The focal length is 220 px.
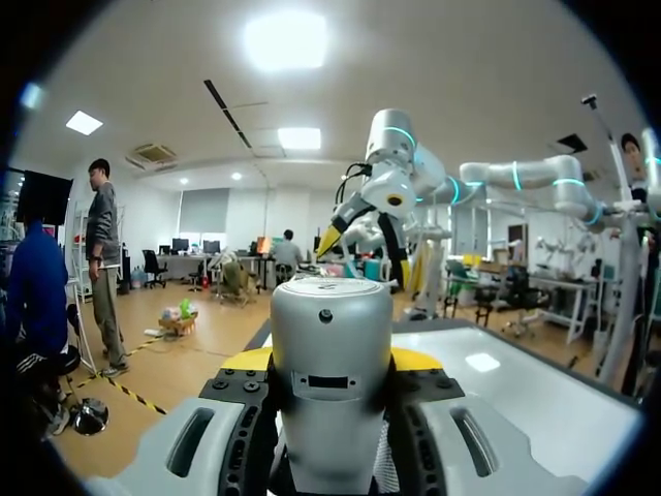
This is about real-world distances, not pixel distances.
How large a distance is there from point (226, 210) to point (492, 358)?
5349 mm

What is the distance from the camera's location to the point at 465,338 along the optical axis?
1.592ft

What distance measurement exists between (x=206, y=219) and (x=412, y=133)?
5.348 m

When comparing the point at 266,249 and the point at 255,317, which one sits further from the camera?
the point at 266,249

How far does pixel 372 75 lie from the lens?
5.045 ft

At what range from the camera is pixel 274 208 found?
15.682 feet

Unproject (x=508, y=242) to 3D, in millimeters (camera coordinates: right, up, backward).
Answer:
(4267, 333, -4170)

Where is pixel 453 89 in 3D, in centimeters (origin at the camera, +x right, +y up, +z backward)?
(118.5, 167.3, -147.7)

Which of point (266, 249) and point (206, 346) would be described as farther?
point (266, 249)

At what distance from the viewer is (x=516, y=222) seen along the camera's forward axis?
4090 millimetres

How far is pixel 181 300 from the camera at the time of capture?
3096 millimetres

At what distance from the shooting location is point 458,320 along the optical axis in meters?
0.637

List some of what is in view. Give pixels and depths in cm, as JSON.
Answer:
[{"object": "probe", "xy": [331, 350], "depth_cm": 6.8}]

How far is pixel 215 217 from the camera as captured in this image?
4.602 m

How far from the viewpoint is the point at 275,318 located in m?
0.077

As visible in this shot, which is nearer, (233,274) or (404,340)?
(404,340)

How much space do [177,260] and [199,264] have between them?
2.342ft

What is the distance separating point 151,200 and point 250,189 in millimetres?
2624
